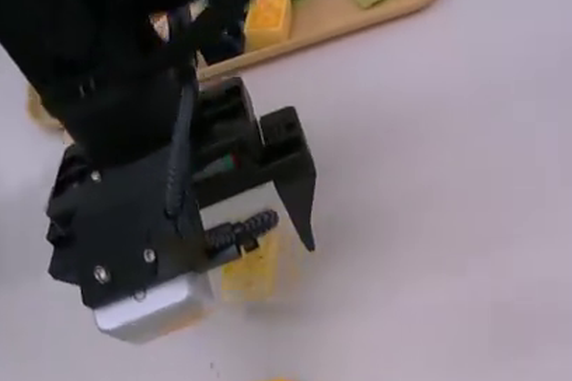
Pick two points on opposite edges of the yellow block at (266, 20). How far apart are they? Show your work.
Real size ≈ 3.8 cm
Opposite edges: (246, 20), (290, 20)
Size in pixels = 290 − 246 = 44 px
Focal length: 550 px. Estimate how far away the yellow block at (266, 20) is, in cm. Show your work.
Depth = focal length × real size / size in pixels = 550 × 3.8 / 44 = 47.5 cm
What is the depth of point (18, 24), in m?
0.20
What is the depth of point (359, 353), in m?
0.34
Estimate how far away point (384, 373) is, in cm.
32.8
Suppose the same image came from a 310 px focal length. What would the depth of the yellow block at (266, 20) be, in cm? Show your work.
Depth = focal length × real size / size in pixels = 310 × 3.8 / 44 = 26.8 cm
